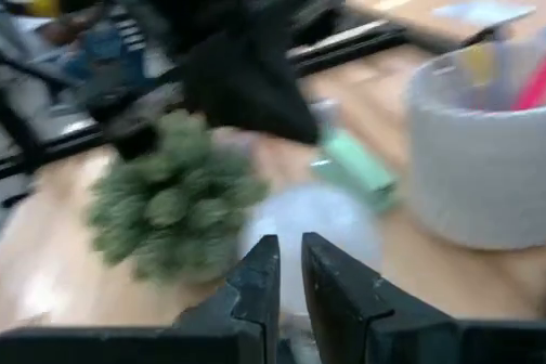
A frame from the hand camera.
<question>If arms enter from the left and right edges of the photo and the nearer arm always does the grasp, should the right arm take the potted succulent?
A. yes
B. no</question>
<answer>B</answer>
<question>Starting at the ribbed white cup in the picture, which direction, right or left, leads horizontally to the potted succulent?
A. right
B. left</question>
<answer>B</answer>
<question>Swiping the ribbed white cup away from the gripper: right or left, from the camera's view?
A. right
B. left</question>
<answer>A</answer>
